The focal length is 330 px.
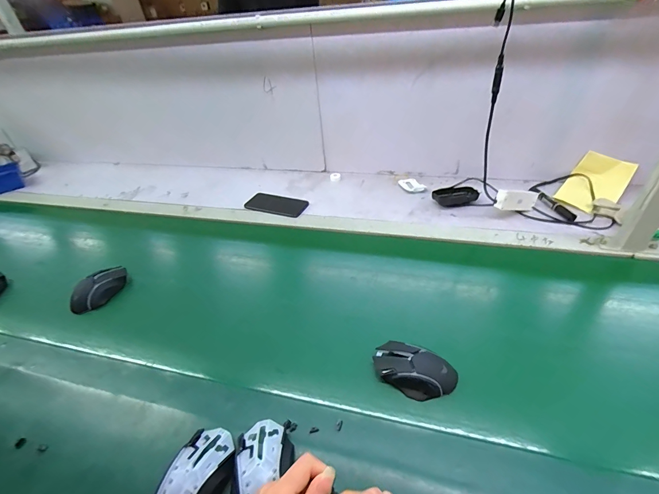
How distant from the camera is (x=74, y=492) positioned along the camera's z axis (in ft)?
1.358

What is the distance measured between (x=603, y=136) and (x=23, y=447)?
1.209m

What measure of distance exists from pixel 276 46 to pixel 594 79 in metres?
0.733

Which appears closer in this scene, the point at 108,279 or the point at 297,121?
the point at 108,279

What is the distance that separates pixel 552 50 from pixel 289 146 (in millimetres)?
695

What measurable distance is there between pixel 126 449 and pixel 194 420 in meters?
0.092

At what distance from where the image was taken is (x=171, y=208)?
902 millimetres

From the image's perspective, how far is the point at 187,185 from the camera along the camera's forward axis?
1.023 meters

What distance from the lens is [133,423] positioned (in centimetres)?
47.3

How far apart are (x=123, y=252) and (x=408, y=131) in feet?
2.672

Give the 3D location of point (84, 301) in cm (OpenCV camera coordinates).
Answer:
(-46.9, 10.4, 64.5)

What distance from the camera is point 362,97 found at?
2.891ft

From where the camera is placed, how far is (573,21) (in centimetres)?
65.6

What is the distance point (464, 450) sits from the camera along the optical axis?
39.9 centimetres

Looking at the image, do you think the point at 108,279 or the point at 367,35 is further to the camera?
the point at 367,35

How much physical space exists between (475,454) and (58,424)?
573 millimetres

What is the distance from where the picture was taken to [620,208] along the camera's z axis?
711 millimetres

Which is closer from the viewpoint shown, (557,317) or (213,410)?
(213,410)

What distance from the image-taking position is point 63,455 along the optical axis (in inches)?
17.65

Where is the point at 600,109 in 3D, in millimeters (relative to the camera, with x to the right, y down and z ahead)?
(602, -305, 727)

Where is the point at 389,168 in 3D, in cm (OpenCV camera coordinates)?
(17.7, -23.0, 96.9)

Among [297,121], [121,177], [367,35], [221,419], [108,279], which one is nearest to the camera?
[221,419]

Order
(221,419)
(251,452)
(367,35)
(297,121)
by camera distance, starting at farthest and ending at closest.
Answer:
(297,121)
(367,35)
(221,419)
(251,452)
